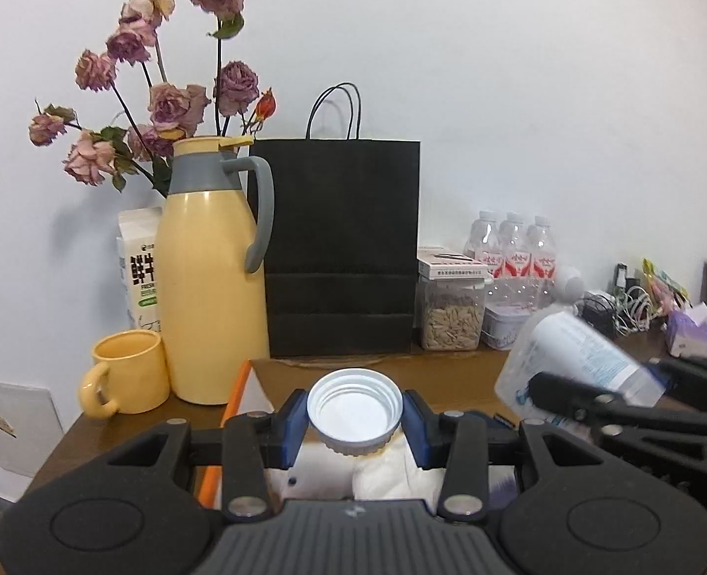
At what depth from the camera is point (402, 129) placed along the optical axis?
612 millimetres

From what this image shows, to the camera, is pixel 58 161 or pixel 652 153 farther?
pixel 652 153

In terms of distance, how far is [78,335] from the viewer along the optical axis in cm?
61.8

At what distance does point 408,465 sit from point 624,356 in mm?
166

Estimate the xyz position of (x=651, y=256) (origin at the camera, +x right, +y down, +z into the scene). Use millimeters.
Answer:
(789, -96, 742)

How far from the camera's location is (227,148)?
382 mm

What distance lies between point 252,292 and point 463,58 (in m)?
0.577

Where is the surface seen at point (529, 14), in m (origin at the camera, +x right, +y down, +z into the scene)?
(0.375, -0.598, 0.566)

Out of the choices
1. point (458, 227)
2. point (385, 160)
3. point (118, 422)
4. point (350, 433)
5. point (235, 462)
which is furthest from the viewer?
point (458, 227)

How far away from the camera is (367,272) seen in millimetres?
552

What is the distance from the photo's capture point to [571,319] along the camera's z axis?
16.6 cm

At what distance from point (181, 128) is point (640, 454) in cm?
50.1

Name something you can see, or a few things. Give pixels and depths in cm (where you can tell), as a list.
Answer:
- yellow thermos jug [209, 294]: 38.4 cm
- black paper bag [341, 244]: 54.2 cm
- white screw lid [355, 408]
- yellow mug [128, 373]: 36.1 cm
- milk carton [137, 269]: 43.8 cm
- translucent plastic jar [580, 358]: 14.5 cm

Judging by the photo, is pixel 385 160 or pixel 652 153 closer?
pixel 385 160

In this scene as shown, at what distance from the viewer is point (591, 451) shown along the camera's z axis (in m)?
0.071

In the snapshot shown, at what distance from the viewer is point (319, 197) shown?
20.72 inches

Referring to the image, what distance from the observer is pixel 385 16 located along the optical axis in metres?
0.550

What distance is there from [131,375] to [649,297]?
3.385ft
